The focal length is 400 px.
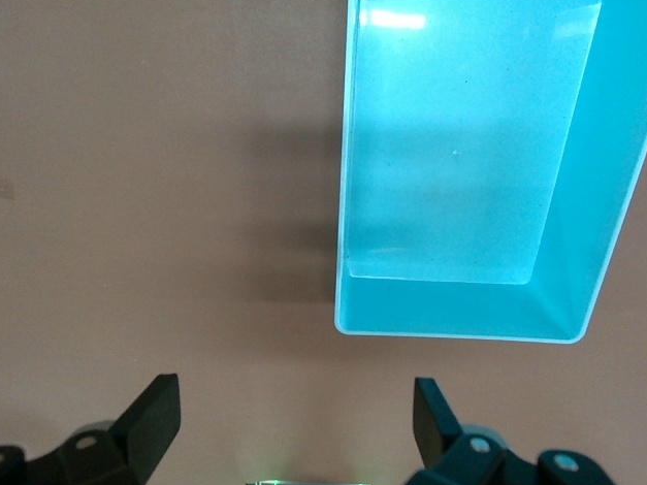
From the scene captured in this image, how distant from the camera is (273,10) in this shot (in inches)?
14.68

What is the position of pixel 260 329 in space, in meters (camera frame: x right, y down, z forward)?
(-0.080, 0.111, 0.509)

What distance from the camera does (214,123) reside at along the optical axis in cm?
41.4

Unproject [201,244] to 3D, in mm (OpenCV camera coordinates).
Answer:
(-142, 2, 467)

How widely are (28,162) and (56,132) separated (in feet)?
0.169

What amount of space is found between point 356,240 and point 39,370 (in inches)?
18.77

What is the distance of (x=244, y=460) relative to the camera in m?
0.600

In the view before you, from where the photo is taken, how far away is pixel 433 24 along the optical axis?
37.0 cm

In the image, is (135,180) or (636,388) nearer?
(135,180)

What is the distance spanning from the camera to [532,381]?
0.522 metres

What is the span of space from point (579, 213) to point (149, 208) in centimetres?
45.3

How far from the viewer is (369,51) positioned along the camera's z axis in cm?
38.2

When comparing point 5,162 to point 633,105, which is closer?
point 633,105

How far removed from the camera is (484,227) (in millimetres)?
443

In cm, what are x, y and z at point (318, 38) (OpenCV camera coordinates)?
(-0.5, -19.5, 38.0)

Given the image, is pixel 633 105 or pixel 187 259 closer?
pixel 633 105

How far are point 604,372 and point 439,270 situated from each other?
27.0 cm

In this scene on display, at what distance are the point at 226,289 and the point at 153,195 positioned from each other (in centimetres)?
13.8

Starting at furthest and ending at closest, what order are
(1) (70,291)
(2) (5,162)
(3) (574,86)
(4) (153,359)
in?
(4) (153,359) → (1) (70,291) → (2) (5,162) → (3) (574,86)

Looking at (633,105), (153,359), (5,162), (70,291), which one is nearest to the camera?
(633,105)

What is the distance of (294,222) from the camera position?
45.2cm

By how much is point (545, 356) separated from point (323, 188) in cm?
35.8

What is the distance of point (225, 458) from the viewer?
601 millimetres
